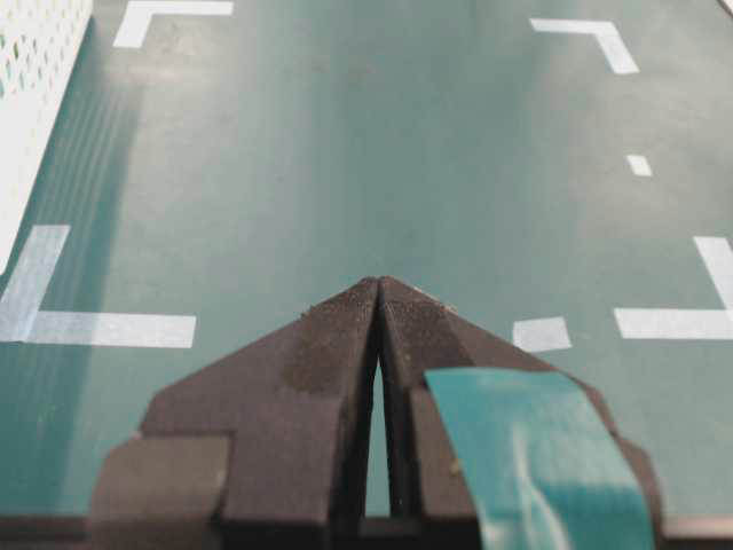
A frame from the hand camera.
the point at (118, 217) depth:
37.1cm
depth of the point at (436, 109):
45.7cm
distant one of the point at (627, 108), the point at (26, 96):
The point at (627, 108)
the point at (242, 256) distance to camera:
35.8cm
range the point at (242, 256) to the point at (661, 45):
37.0cm
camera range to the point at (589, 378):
32.1cm
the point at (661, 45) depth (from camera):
53.6cm
